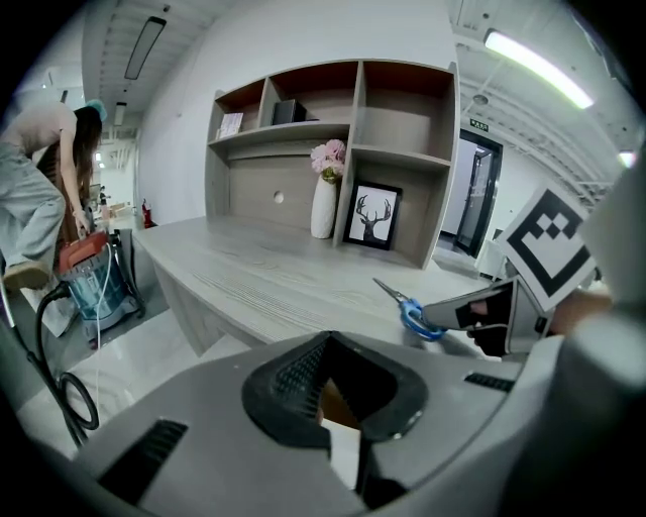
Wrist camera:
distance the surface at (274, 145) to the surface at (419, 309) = 26.8 in
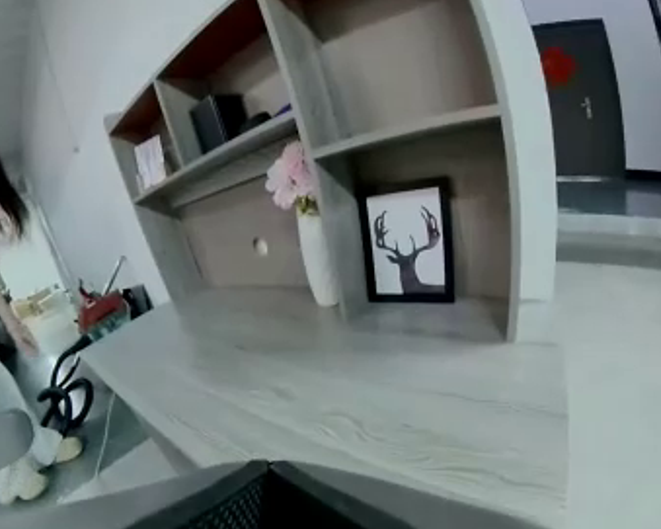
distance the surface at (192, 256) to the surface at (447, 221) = 29.6 in
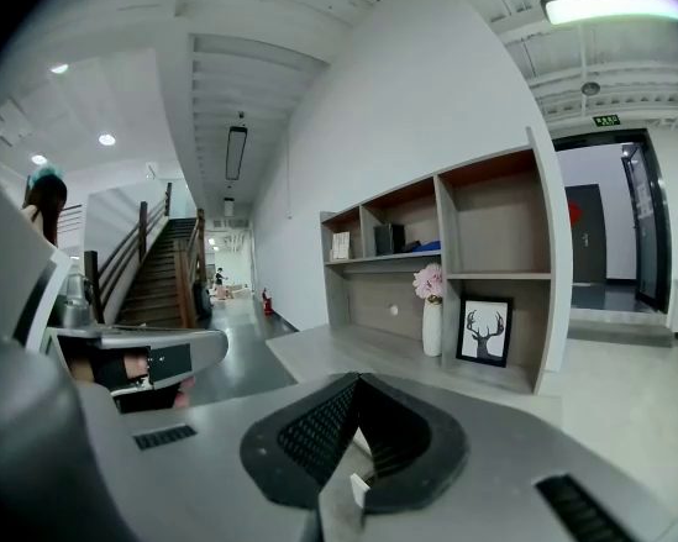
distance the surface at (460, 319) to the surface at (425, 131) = 26.6 in
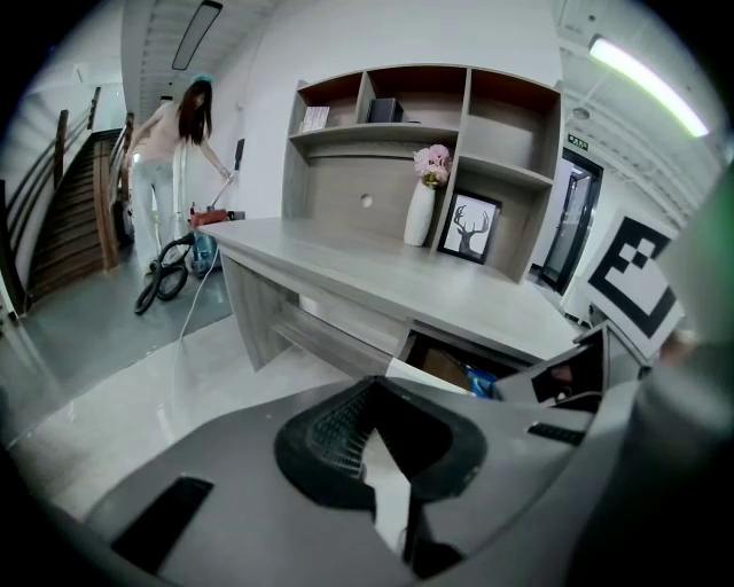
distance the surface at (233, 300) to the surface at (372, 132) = 29.8 in
